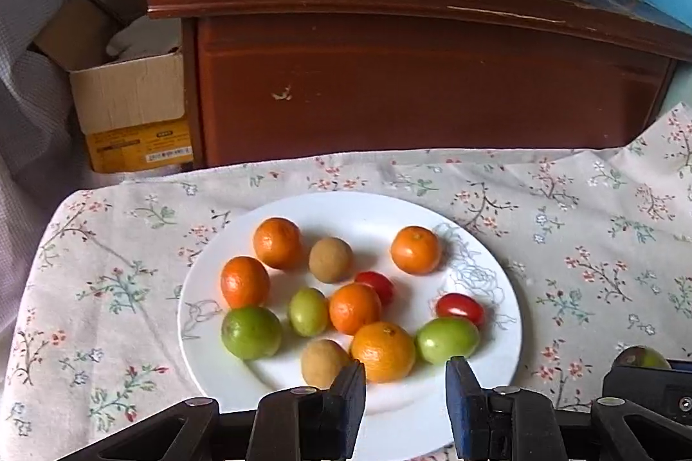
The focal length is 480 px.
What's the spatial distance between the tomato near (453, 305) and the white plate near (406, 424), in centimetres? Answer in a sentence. The straight-line distance between the tomato near (453, 305) and the white plate near (406, 424) is 7.8 centimetres.
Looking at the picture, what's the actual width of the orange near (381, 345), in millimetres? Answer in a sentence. The real-world width of the orange near (381, 345) is close to 34 millimetres.
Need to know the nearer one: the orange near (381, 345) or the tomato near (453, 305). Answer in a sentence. When the orange near (381, 345) and the tomato near (453, 305) are compared by distance to the camera, the closer is the orange.
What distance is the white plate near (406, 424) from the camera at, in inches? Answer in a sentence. The range from the camera to the white plate near (406, 424) is 9.3 inches.
